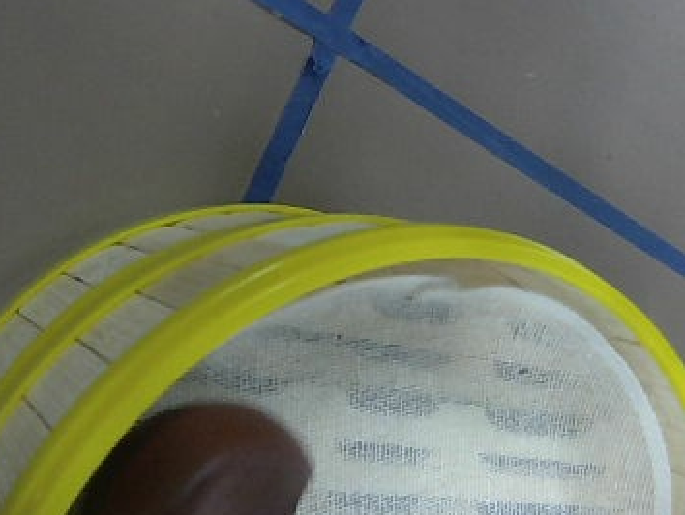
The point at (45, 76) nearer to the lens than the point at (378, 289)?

no

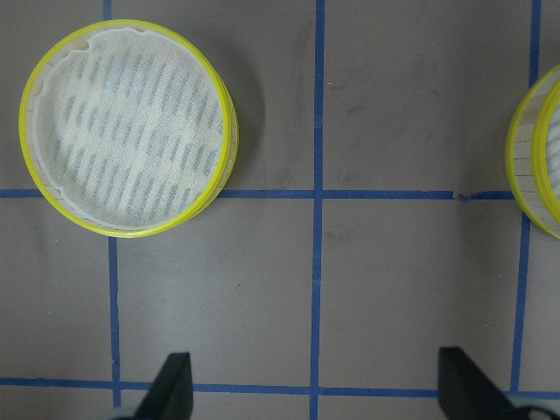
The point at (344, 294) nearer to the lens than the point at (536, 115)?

no

